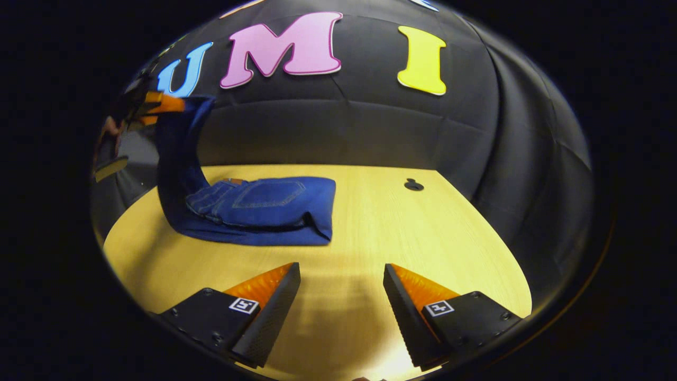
[INFO] estimated depth of point x=451, y=93: 13.0 inches
[INFO] the desk at pixel x=402, y=233/point x=408, y=102 farther from lens: point x=408, y=102
[INFO] the jeans at pixel x=264, y=209 depth estimate: 10.1 inches
[INFO] point x=284, y=231 distance from lens: 9.7 inches
[INFO] the desk at pixel x=402, y=233 ↔ the jeans at pixel x=264, y=209 distance: 9.1 inches
[INFO] point x=220, y=184 z distance from camera: 13.1 inches
[INFO] point x=217, y=157 distance from viewpoint: 20.0 inches
